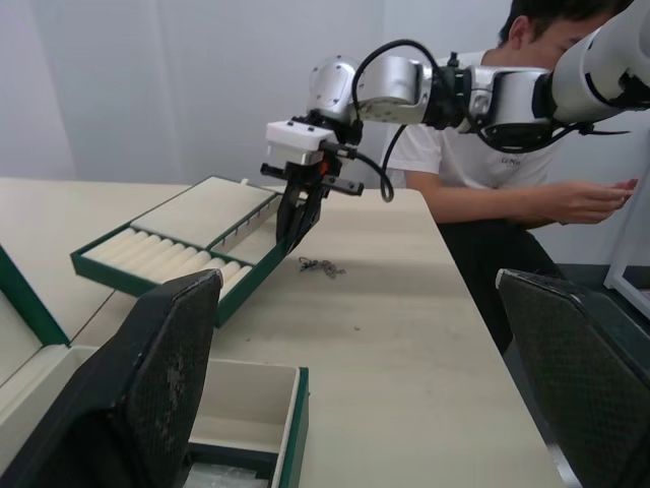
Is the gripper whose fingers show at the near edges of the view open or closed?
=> Open
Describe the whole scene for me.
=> A white and black robot arm is holding a green-edged, cream-lined tray tilted above a pale tabletop, with a small chain-like item lying nearby. A matching green and cream box sits open at the lower left, and two dark gripper fingers frame the view. A person in a white shirt sits in the background against a plain pale wall.
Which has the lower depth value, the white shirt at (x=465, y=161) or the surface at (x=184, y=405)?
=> the surface at (x=184, y=405)
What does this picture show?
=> A robot arm holds up a green and cream compartment tray over a pale table while a person in a white shirt sits behind it.
